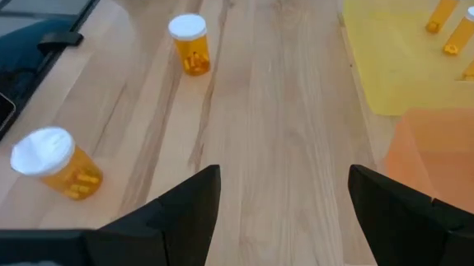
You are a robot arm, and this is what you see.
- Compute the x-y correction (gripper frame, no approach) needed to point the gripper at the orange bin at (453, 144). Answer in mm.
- right by 201 millimetres; down by 60 millimetres
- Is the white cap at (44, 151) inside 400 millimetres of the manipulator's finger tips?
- yes
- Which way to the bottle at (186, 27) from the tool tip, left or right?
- left
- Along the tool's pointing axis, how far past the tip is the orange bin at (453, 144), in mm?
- roughly 167 millimetres
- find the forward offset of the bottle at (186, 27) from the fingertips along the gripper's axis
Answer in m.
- roughly 0.243 metres
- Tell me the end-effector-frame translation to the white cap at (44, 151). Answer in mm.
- left by 187 millimetres; down by 38 millimetres; forward by 101 millimetres
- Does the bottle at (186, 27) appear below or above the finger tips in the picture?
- above
